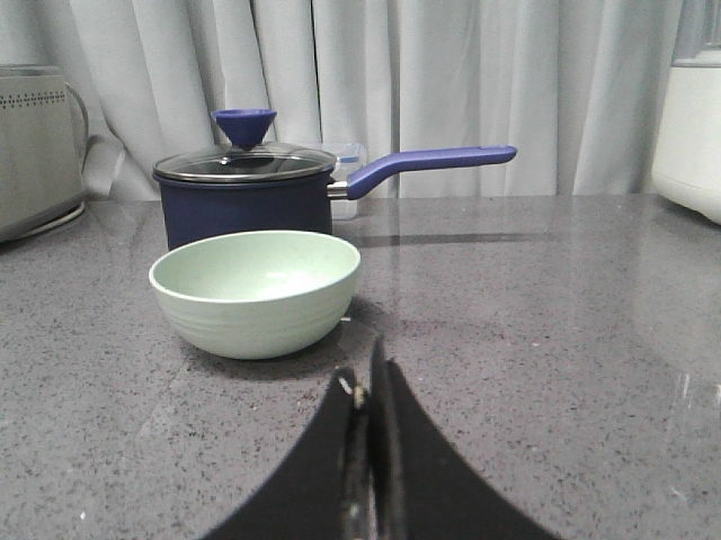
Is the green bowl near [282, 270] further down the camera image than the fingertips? Nope.
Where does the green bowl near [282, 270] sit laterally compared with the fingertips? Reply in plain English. The lateral move that lines the hand up with the green bowl near [282, 270] is 0.059 m left.
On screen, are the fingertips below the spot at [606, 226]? Yep.
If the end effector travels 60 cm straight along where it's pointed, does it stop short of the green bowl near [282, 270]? Nope
